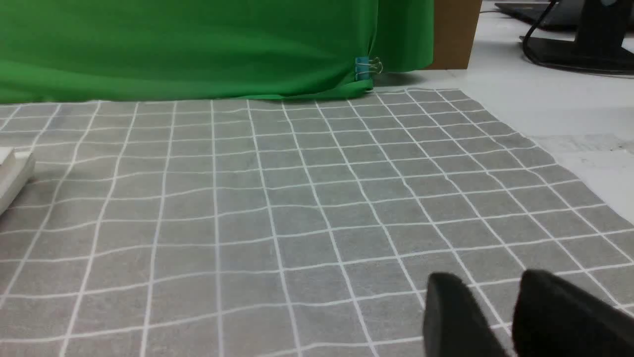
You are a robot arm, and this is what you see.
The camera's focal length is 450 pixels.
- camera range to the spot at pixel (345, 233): 0.359m
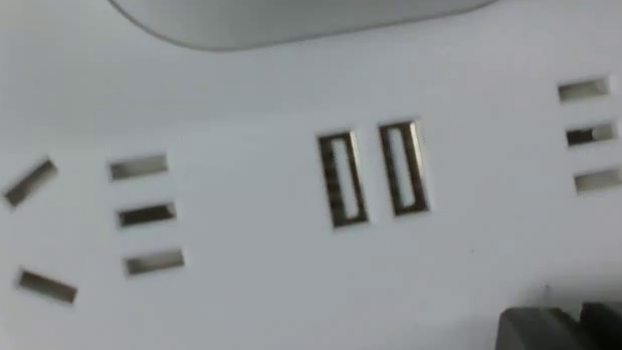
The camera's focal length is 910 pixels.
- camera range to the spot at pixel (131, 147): 0.117m
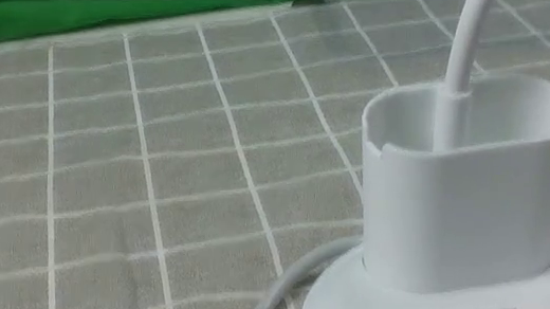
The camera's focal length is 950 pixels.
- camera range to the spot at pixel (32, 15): 0.626m
